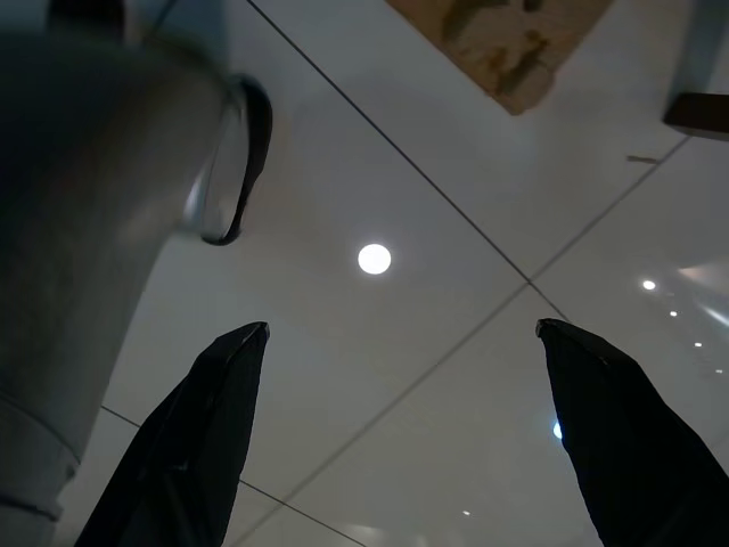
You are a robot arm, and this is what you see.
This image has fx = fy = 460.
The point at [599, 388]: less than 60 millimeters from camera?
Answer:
No
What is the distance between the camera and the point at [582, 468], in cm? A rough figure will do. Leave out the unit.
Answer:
9
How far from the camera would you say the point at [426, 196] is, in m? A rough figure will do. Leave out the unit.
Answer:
0.60
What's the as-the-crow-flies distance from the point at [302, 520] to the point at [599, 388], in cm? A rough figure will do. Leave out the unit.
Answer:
79
